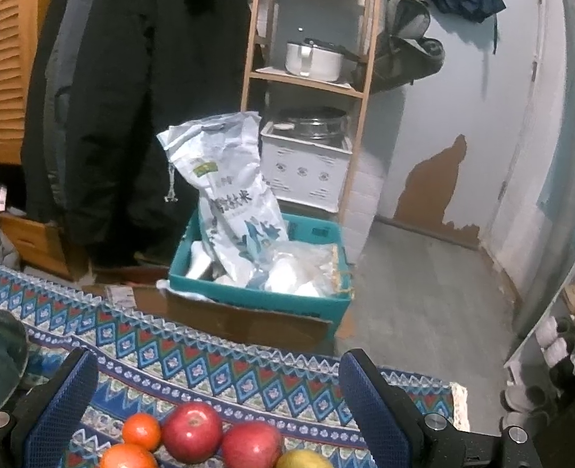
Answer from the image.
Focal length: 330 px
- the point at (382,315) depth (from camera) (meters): 1.13
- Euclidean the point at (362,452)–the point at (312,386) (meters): 0.12
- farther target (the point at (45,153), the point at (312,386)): point at (45,153)
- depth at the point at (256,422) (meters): 0.31
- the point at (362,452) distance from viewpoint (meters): 0.35
